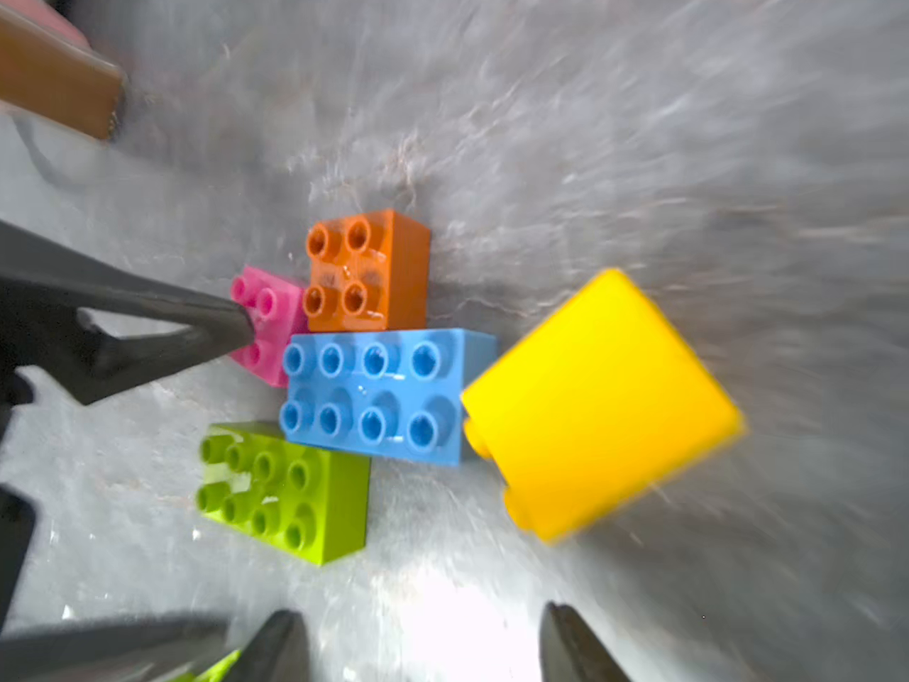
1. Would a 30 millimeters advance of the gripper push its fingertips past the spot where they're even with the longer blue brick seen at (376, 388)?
No.
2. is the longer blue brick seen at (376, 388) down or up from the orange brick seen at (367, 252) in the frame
Down.
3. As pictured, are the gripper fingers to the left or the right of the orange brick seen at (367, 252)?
Right.
